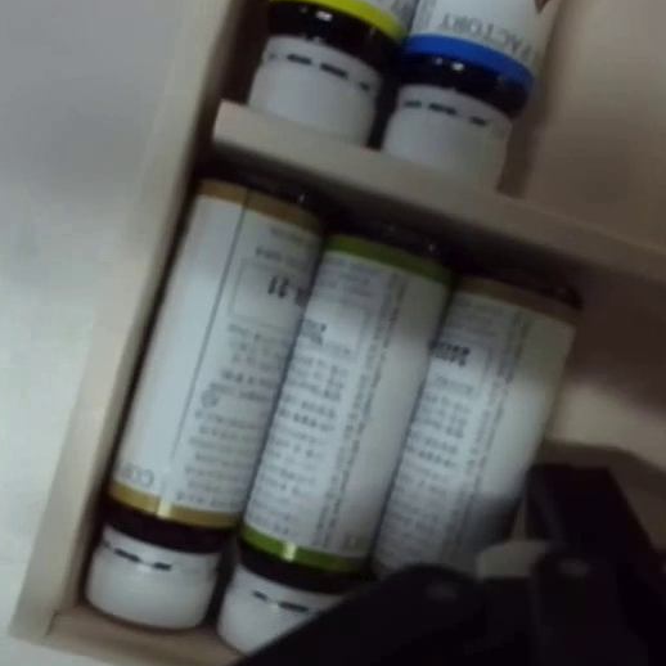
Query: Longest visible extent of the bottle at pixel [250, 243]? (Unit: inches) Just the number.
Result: 3.0
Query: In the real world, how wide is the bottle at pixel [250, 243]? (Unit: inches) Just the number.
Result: 0.8
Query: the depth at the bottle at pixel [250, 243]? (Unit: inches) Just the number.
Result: 5.9
